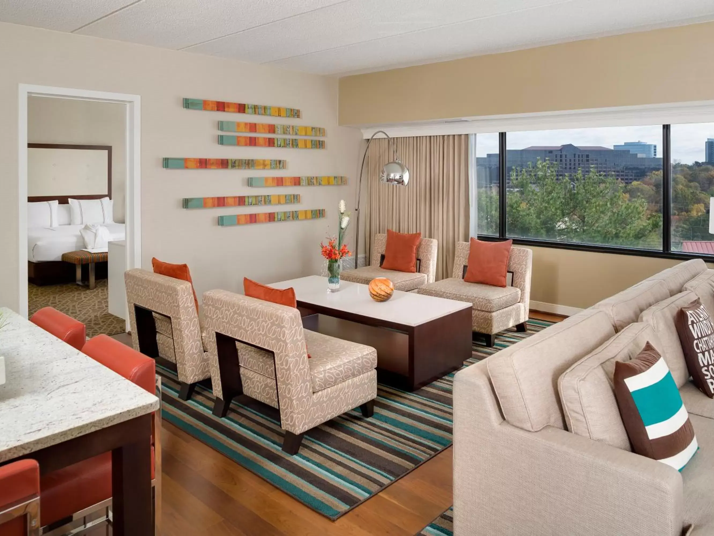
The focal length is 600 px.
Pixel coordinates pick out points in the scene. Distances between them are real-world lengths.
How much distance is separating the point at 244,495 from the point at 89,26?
11.3 ft

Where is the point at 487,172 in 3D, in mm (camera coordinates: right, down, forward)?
(1369, -1004, 6281)

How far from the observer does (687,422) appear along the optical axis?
6.76ft

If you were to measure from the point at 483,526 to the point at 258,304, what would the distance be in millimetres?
1504

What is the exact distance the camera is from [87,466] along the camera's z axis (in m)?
1.85

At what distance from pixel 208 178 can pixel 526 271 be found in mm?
2960

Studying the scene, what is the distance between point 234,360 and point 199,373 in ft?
1.77

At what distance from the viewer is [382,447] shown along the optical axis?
10.2 feet

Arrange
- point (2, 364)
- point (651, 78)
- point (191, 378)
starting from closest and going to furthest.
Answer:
1. point (2, 364)
2. point (191, 378)
3. point (651, 78)

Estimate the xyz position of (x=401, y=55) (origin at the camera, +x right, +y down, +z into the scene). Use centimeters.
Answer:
(39, -185, 523)

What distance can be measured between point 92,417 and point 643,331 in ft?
6.83

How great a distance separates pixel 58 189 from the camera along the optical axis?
841cm

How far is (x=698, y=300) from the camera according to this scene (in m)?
2.99

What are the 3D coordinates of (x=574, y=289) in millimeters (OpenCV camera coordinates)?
(2063, 205, 5659)

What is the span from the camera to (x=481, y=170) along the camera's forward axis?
6.32m

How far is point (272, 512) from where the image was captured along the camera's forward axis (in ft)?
8.37

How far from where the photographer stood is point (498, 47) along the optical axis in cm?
491

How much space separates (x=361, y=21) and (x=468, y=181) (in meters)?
2.55

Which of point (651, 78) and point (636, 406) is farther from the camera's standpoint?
point (651, 78)

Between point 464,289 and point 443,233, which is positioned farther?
point 443,233

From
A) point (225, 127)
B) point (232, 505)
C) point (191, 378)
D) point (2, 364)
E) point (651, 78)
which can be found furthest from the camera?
point (225, 127)

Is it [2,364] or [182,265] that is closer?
[2,364]

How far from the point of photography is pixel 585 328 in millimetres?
2447
